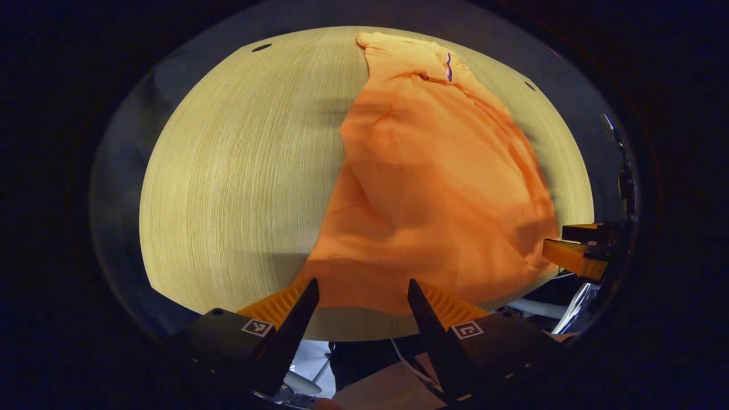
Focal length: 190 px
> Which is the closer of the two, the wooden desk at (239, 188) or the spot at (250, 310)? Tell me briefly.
That would be the spot at (250, 310).
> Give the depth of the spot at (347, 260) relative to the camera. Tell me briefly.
Roughly 0.154 meters.
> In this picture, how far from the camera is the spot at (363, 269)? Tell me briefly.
0.153 meters.
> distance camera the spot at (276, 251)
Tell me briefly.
Estimated at 0.153 meters.
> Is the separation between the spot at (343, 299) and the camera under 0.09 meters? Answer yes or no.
no
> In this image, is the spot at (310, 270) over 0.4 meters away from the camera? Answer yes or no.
no
